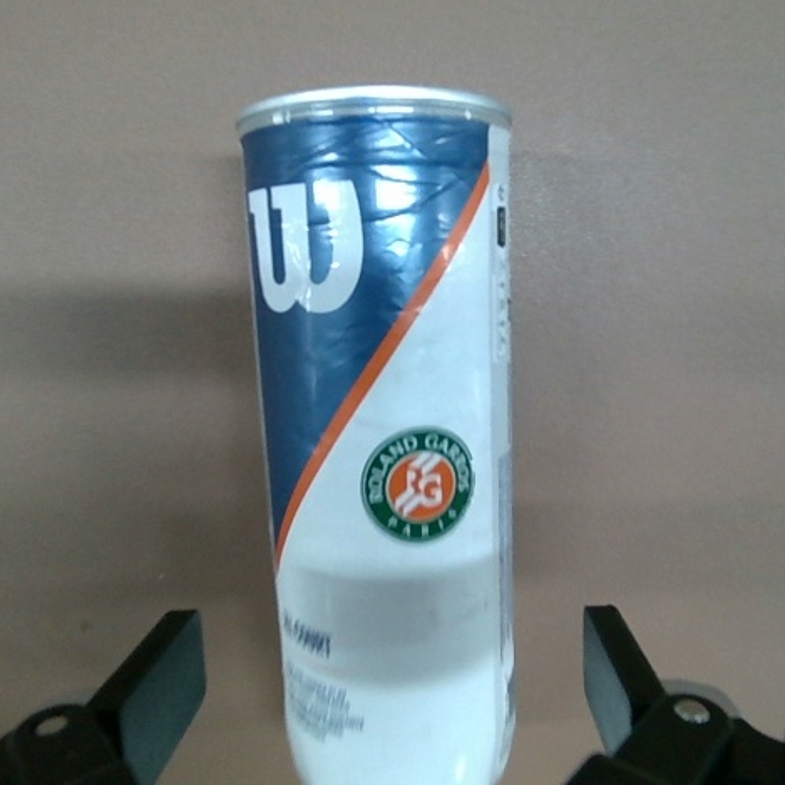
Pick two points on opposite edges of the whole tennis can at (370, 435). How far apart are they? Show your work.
Physical size ≈ 6.5 cm
Opposite edges: (265, 436), (509, 434)
Size in pixels = sqrt((509 - 265)^2 + (436 - 434)^2) = 244 px
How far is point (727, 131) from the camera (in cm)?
22.2
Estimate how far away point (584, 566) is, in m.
0.248
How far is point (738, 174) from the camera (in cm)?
22.5
